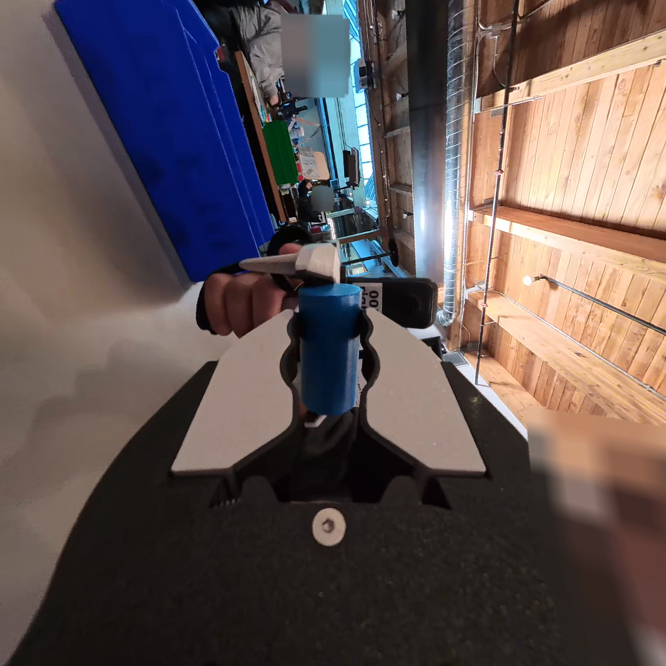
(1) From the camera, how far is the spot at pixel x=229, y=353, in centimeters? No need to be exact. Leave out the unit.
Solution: 10
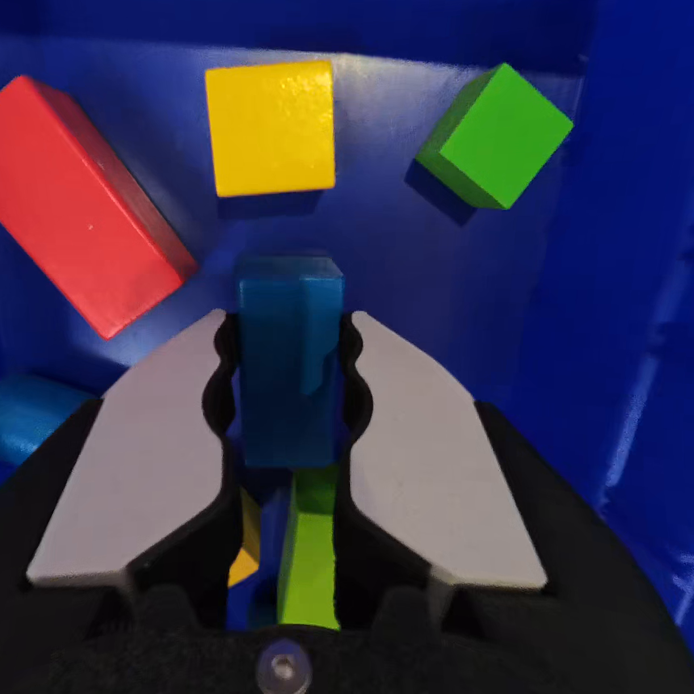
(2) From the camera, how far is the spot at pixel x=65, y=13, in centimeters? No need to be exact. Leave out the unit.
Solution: 12
